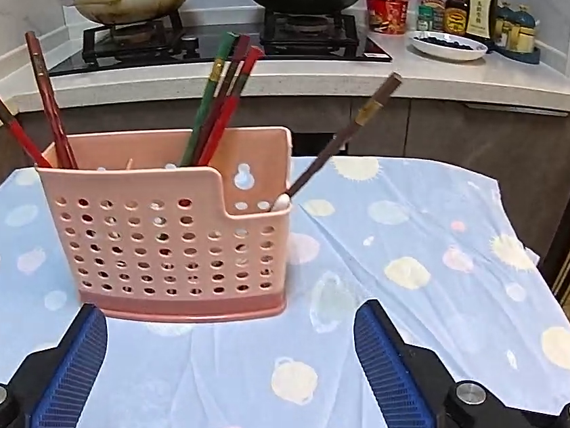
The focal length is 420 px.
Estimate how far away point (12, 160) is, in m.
0.788
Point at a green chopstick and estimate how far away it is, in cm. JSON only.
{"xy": [207, 98], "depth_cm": 30.6}
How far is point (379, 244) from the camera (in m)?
0.414
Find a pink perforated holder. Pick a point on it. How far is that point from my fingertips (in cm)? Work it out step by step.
Where the fingertips would meet: pixel (234, 320), depth ≈ 12.9 cm
Pink perforated holder: pixel (169, 245), depth ≈ 30.4 cm
Ahead = object depth − fingertip depth = 30.4 − 12.9 = 17.5 cm
Right of the fingertips ≈ -4.6 cm
Down from the fingertips ≈ -0.7 cm
Total distance = √(ahead² + right² + down²) = √(17.5² + (-4.6)² + (-0.7)²) = 18.1 cm
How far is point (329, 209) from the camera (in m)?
0.470
